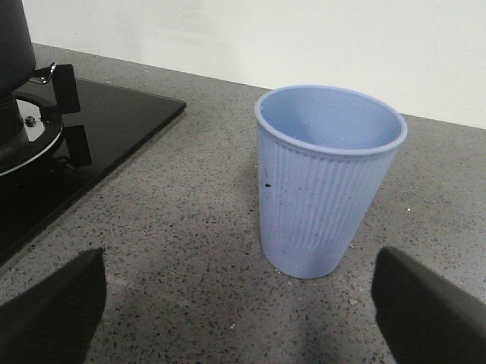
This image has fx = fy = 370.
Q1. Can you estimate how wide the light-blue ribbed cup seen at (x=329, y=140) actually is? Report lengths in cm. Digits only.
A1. 6.8

